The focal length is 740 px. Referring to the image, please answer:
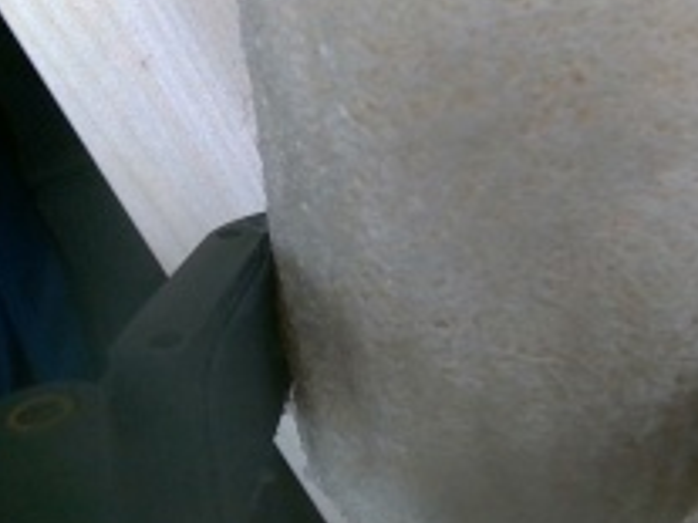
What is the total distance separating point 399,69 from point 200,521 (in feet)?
0.15

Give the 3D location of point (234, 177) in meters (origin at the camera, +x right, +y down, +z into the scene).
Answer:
(-0.024, -0.018, 0.161)

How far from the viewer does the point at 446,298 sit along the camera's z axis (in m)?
0.07

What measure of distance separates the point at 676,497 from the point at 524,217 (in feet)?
0.13

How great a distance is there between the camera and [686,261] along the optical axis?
2.55 inches

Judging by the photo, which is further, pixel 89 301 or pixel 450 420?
pixel 89 301

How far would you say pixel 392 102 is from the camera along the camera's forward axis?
6.2 centimetres

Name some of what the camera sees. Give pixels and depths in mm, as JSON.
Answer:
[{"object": "loofah sponge", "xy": [534, 180], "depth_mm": 62}]

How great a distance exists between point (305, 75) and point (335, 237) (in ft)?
0.05

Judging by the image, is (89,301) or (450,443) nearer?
(450,443)

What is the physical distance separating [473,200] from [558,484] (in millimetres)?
34

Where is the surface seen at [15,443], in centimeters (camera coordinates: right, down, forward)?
(-2.8, 1.5, 6.7)

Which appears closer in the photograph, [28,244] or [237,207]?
[237,207]

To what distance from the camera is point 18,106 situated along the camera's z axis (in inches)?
9.93

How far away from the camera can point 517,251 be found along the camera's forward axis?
0.215ft

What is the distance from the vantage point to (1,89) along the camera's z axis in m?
0.25

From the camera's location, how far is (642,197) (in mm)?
62

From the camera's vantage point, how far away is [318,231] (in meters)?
0.07
